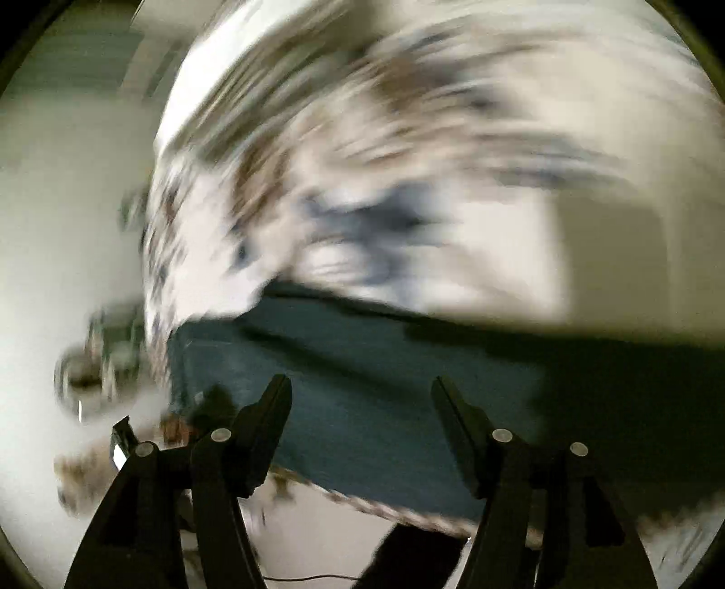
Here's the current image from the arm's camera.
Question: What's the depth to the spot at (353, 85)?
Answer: 0.206 m.

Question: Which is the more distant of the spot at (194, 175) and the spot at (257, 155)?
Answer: The spot at (194, 175).

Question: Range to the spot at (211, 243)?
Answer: 0.360 m.

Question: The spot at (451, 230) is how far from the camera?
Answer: 0.175 m.

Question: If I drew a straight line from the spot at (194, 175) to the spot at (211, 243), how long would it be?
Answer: 0.173 m.

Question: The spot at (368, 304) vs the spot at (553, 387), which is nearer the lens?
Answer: The spot at (553, 387).

